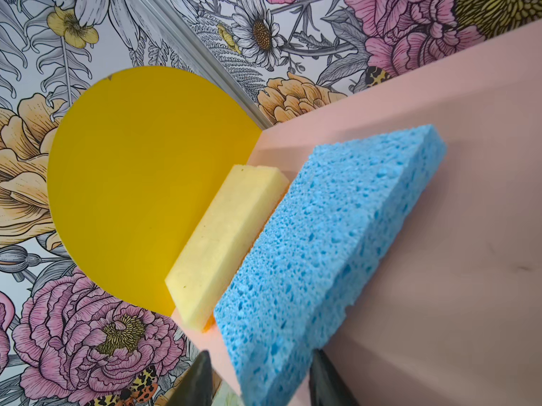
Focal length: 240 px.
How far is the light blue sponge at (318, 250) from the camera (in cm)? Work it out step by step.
True size: about 11.6 cm
Endpoints: (238, 379), (393, 132)
Size in the image = sqrt((393 - 238)^2 + (379 - 132)^2) = 292 px
Depth = focal length * true size / size in the image = 240 * 11.6 / 292 = 9.5 cm
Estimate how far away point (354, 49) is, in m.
0.370
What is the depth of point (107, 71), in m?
0.465
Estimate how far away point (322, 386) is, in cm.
7.5
